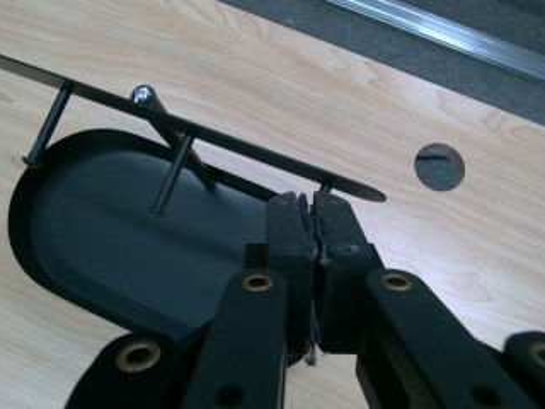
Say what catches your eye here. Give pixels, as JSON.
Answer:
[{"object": "neighbour peg", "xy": [172, 174]}, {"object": "slanted post", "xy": [181, 150]}, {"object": "bar", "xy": [213, 135]}]

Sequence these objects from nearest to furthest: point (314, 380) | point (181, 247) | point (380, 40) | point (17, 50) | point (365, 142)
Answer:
point (314, 380) < point (181, 247) < point (365, 142) < point (17, 50) < point (380, 40)

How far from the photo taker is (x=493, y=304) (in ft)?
1.079

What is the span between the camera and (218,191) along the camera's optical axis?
353 mm

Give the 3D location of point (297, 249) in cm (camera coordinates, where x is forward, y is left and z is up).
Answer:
(7.9, -0.5, -1.0)

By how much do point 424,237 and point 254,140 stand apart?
187 millimetres

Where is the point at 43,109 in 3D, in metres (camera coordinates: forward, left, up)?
(0.379, 0.235, 0.097)

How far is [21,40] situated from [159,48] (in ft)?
0.493

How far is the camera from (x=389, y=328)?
2.42 inches

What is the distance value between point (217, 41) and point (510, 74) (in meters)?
1.064

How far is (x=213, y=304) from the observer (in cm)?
33.0

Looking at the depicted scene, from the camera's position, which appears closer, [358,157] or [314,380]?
[314,380]

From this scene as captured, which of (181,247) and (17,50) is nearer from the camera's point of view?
(181,247)

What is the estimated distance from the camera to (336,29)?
3.721ft

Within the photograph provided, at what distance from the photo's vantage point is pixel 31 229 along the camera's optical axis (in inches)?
13.72

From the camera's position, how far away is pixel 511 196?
351mm

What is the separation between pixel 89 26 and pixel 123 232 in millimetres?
235

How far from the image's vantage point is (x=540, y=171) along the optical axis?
0.357 metres
